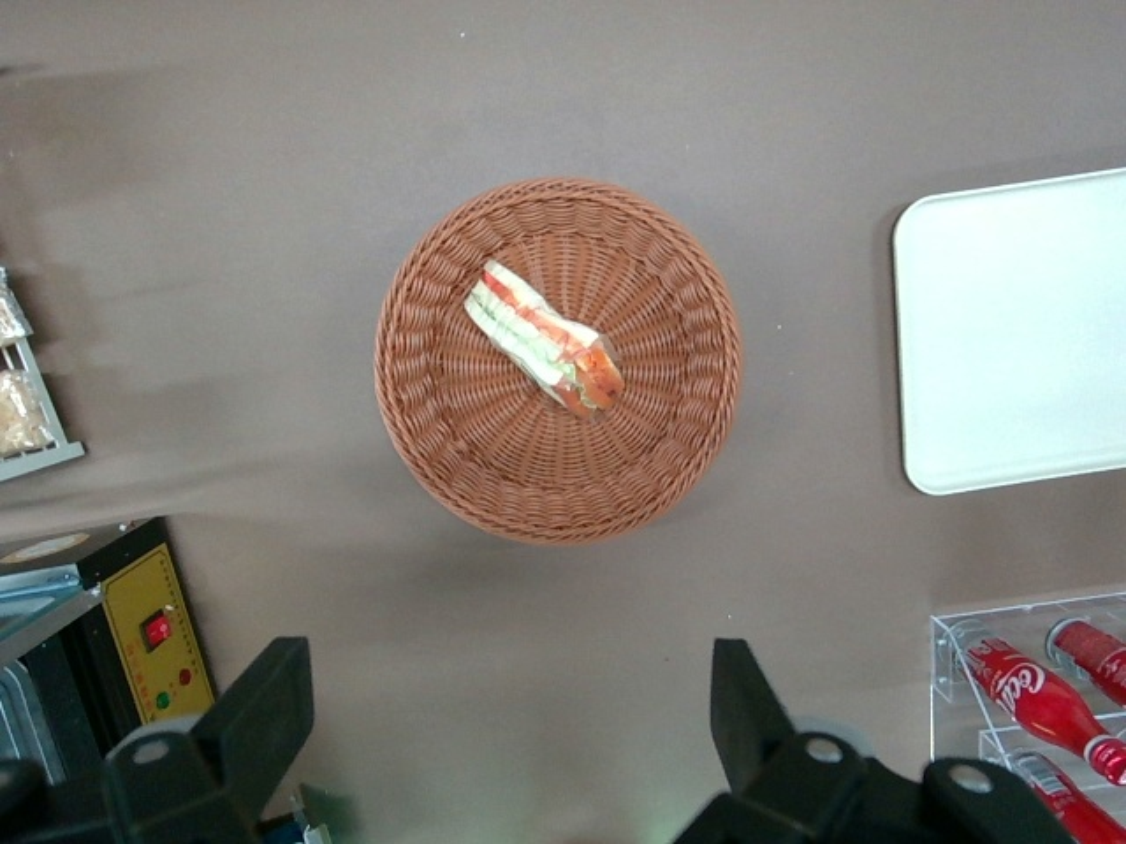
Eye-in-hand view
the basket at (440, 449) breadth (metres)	0.289
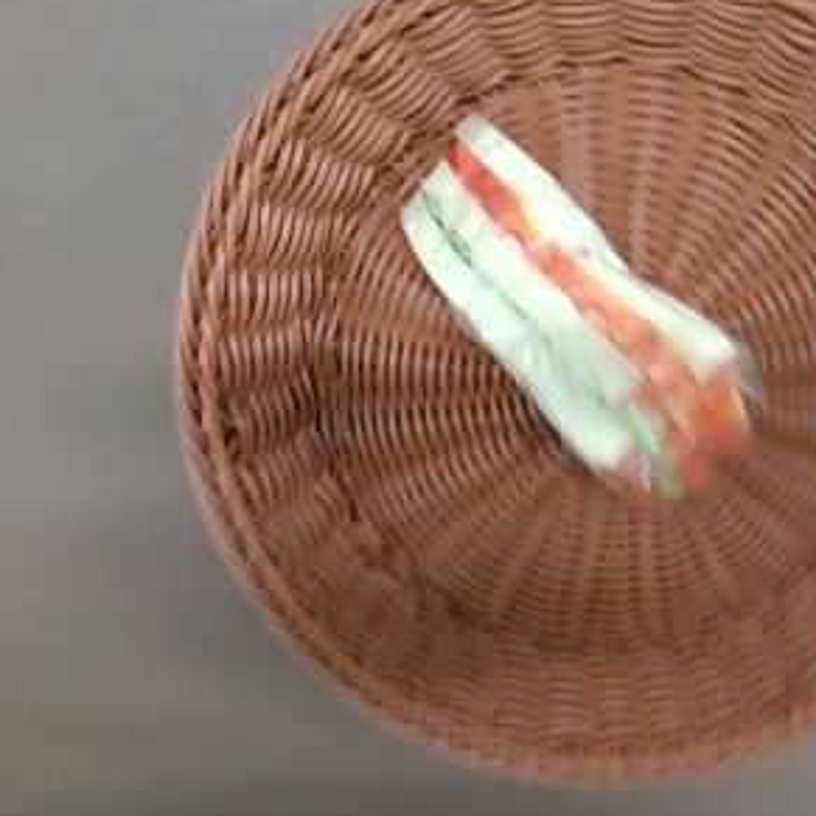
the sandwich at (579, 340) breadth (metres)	0.051
